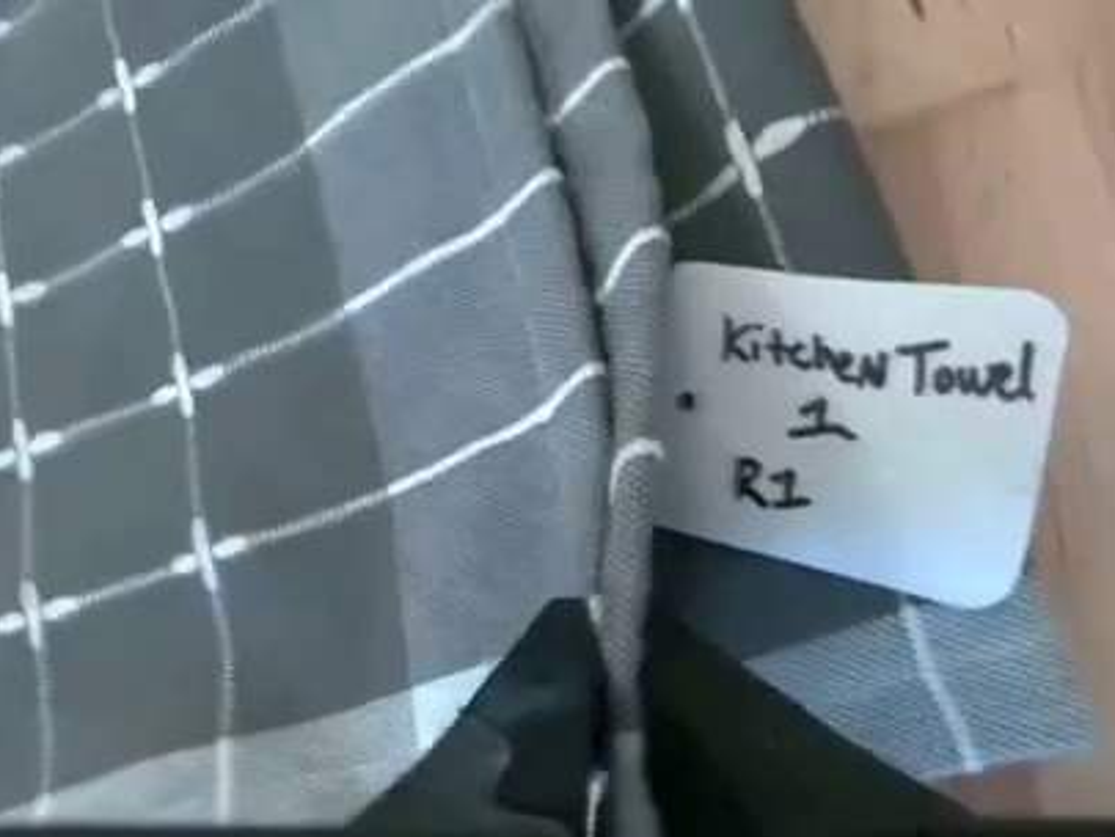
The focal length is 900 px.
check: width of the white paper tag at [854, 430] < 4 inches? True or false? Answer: True.
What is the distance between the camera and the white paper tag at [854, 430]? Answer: 4.3 inches.
